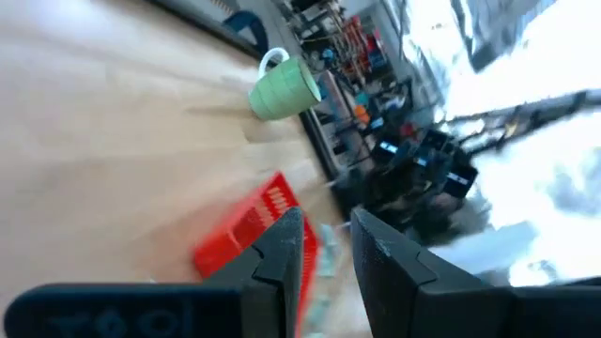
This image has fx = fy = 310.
(1) Estimate depth: point <290, 83>.
Solution: 18.9in
(2) Please report the distance between the lens and point <14, 91>.
Solution: 7.5in
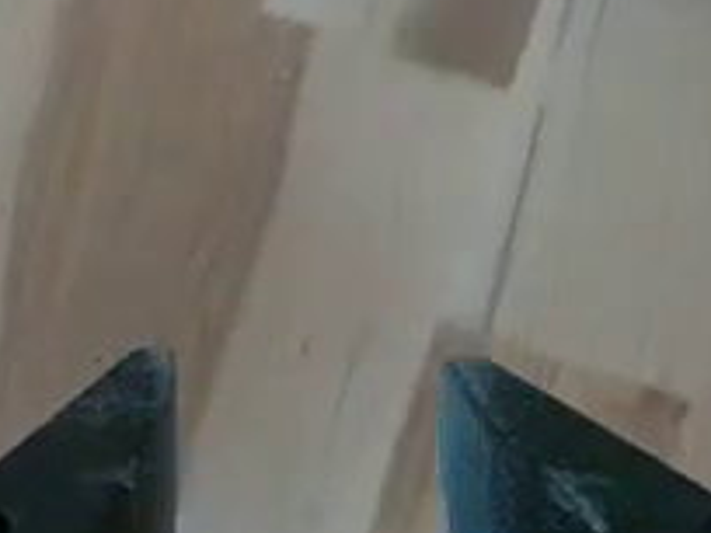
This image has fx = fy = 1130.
(3) Estimate depth: point <67, 235>.
Solution: 7.4in
(4) Please report the distance between the lens and point <325, 472>.
Solution: 7.5in
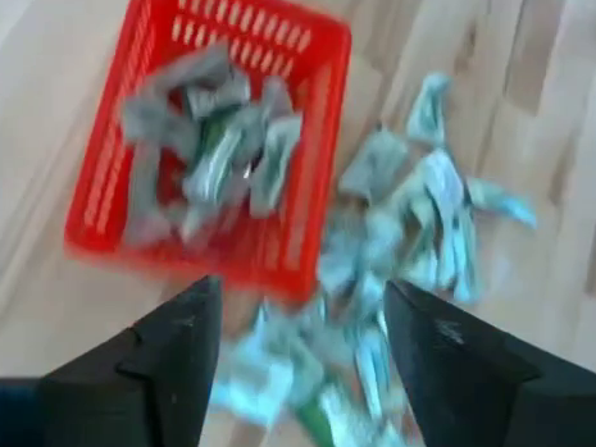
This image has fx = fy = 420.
(5) Estimate depth: point <522, 132>.
Solution: 14.0in
(6) Please report the distance between the lens and point <318, 415>.
Solution: 9.8in
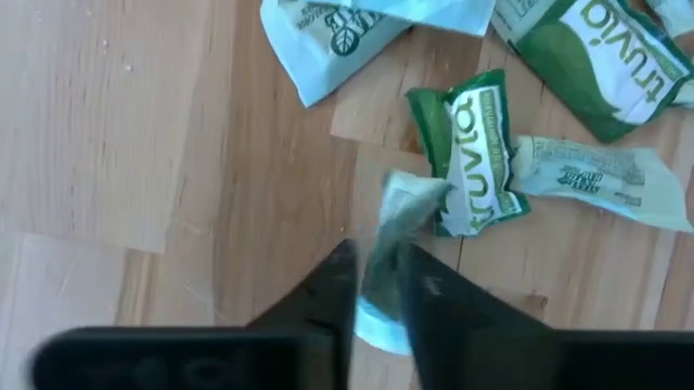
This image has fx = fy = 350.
(7) Estimate depth: point <135, 106>.
Solution: 4.2in
(8) Please report the distance between the lens and point <369, 31>.
Solution: 4.1in
